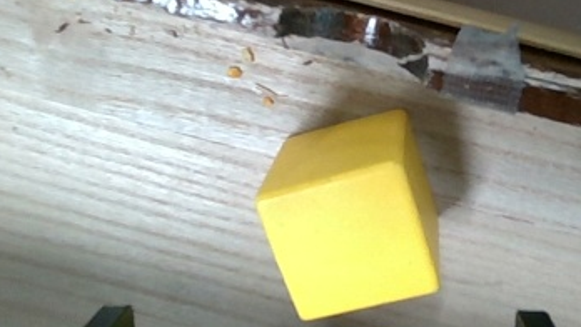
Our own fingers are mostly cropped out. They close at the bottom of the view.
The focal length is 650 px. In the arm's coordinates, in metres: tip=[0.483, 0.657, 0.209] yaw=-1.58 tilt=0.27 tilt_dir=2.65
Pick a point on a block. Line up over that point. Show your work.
Block: pixel (344, 197)
Going straight down, the gripper lands at: (354, 232)
Gap right in the image: about -0.003 m
Gap up in the image: about 0.013 m
Image right, in the arm's axes = (cos(yaw), sin(yaw)) = (cos(-1.58), sin(-1.58)) = (-0.009, -1.000)
Image up, in the arm's axes = (-sin(yaw), cos(yaw)) = (1.000, -0.009)
Move = gap right * image right + gap up * image up = -0.003 * (-0.009, -1.000) + 0.013 * (1.000, -0.009) = (0.013, 0.003) m
Goal = tip + move = (0.483, 0.657) + (0.013, 0.003) = (0.496, 0.660) m
Length of the move = sqrt(0.013^2 + 0.003^2) = 0.013 m
Lined up before the move (within 0.02 m)? 0.013 < 0.02, so yes
